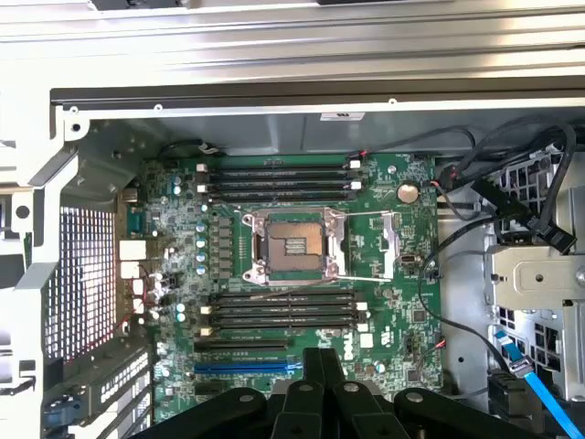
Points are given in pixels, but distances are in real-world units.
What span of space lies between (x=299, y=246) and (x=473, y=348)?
0.682ft

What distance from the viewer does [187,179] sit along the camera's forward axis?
36.1 centimetres

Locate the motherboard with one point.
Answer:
(375,274)

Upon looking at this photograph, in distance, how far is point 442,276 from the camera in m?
0.36

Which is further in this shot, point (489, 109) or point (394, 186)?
point (394, 186)

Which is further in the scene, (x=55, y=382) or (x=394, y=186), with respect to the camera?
(x=394, y=186)

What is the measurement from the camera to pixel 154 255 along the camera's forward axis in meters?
0.35

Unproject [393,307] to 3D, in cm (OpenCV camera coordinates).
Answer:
(10.1, 8.3, 35.5)

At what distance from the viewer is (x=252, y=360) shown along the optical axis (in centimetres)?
35.3

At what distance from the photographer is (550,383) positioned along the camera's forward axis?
0.30 meters

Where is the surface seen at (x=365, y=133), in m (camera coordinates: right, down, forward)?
(0.060, -0.073, 0.294)

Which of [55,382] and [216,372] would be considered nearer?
[55,382]

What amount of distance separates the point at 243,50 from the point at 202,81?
0.179 ft

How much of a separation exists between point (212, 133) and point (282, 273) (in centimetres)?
14.8

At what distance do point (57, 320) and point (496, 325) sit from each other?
1.263ft

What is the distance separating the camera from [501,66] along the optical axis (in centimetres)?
36.6

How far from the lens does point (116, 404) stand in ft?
0.93

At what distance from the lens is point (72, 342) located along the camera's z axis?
25.4 centimetres
